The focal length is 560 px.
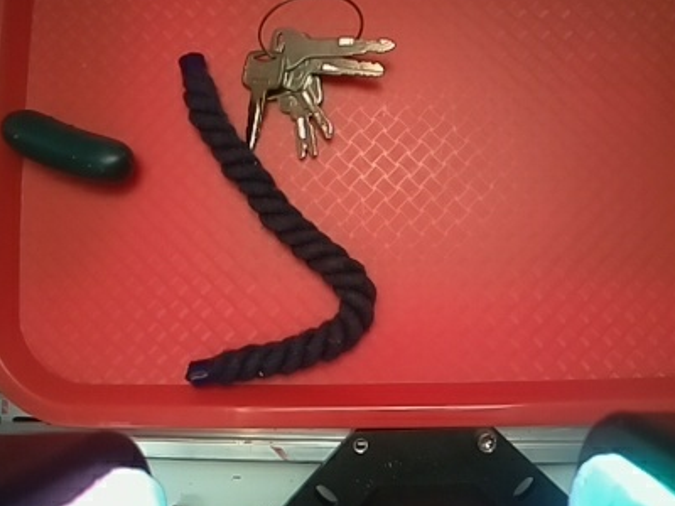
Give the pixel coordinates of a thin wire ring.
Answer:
[311,12]

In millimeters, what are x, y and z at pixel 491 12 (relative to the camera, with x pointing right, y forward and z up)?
(81, 291, 127)

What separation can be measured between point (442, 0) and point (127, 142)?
0.182m

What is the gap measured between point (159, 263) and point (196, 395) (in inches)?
2.74

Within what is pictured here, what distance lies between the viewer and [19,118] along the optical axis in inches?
11.22

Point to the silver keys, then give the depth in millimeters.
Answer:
(301, 71), 288 millimeters

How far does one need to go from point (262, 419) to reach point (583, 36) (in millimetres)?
257

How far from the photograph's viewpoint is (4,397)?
30.0cm

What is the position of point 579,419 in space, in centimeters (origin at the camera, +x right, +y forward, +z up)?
(11.6, 26.0, -8.0)

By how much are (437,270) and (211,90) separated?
0.149 m

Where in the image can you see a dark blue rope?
(279, 233)

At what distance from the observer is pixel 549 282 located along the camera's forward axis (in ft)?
0.912

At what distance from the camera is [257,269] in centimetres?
28.5

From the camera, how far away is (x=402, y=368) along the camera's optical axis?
0.277m

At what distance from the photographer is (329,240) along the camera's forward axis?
28.2cm

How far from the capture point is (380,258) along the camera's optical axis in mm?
282

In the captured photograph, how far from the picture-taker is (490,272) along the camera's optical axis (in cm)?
28.0
